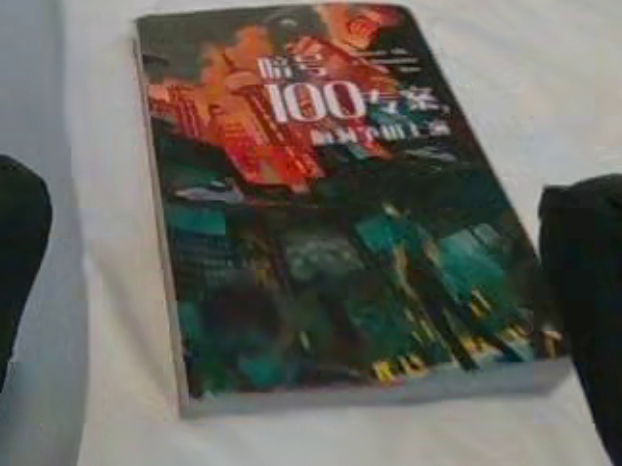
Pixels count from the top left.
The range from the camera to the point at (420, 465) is 290 mm.
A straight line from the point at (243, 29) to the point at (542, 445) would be 227 mm long.
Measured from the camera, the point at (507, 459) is 302 mm away.
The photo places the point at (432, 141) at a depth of 362 mm.
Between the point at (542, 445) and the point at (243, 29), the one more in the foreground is the point at (542, 445).
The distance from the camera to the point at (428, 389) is 297 mm.
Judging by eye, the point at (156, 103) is 346 mm from the camera.
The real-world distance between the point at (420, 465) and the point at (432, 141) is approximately 142 mm.
